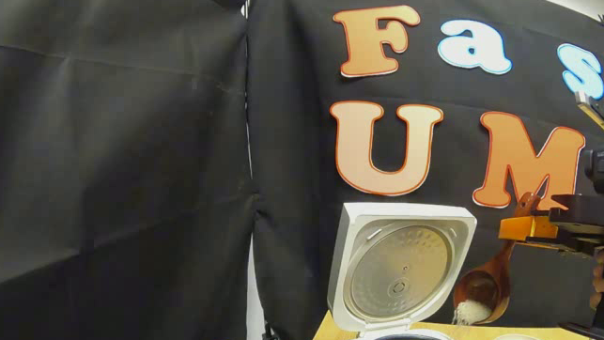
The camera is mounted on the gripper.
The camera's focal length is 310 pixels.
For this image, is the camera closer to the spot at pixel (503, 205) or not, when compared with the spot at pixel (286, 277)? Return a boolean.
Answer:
True
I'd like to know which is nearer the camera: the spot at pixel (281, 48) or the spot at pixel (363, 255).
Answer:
spot at pixel (363, 255)
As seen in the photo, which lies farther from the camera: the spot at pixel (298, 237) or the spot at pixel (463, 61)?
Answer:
spot at pixel (298, 237)
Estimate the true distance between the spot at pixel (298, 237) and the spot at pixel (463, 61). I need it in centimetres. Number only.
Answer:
88.3
